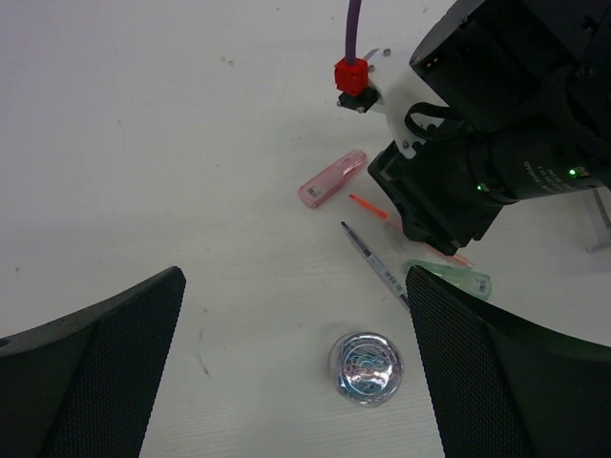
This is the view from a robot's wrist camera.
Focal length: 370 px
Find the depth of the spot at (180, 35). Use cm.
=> Around 44.7 cm.
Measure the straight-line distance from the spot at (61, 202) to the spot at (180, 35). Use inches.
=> Best guess: 9.4 in.
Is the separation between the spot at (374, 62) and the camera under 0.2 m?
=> No
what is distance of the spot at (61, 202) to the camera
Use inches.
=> Close to 15.1 in.
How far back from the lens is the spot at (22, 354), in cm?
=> It's 7.0 cm away.
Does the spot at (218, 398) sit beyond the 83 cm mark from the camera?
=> No
